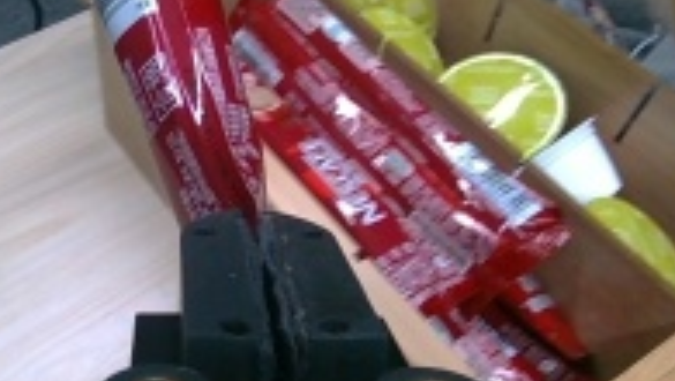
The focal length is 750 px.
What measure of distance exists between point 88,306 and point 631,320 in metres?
0.191

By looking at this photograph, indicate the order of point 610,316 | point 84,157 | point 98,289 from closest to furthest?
1. point 610,316
2. point 98,289
3. point 84,157

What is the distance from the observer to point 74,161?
328mm

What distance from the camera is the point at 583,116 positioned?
327 millimetres

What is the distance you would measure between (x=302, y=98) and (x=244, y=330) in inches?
8.00

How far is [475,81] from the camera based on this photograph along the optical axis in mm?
329

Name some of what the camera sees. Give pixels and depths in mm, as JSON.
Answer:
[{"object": "sachet", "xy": [147, 15], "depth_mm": 116}]

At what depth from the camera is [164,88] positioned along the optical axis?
117 mm

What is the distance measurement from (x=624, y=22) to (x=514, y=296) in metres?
0.150

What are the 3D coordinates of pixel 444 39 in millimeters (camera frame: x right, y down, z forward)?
(46, -68, 365)

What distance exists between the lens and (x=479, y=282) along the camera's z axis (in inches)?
9.49

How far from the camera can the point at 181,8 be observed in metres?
0.118

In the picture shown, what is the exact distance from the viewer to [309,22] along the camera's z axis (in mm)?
296

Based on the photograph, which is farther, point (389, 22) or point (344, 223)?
point (389, 22)

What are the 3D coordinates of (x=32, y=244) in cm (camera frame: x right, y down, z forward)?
(-12.8, 2.2, 29.8)

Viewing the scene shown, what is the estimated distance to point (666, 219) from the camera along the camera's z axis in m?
0.317

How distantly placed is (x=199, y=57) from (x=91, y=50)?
0.920ft

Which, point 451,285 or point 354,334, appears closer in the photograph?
point 354,334
